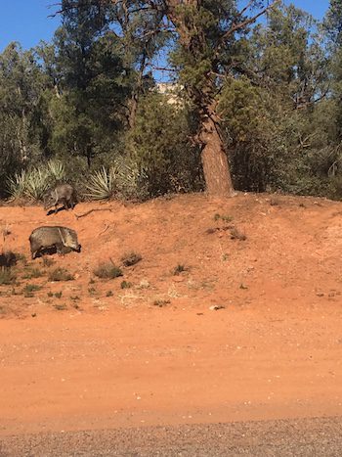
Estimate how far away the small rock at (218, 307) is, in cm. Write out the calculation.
Endpoints: (209, 308), (224, 306)
Physical span ≈ 24.3 cm
Apparent span = sqrt((224 - 209)^2 + (308 - 306)^2) = 15 px
Focal length ≈ 530 px
Distance from the camera = focal length * physical span / apparent span = 530 * 24.3 / 15 = 858.6 cm
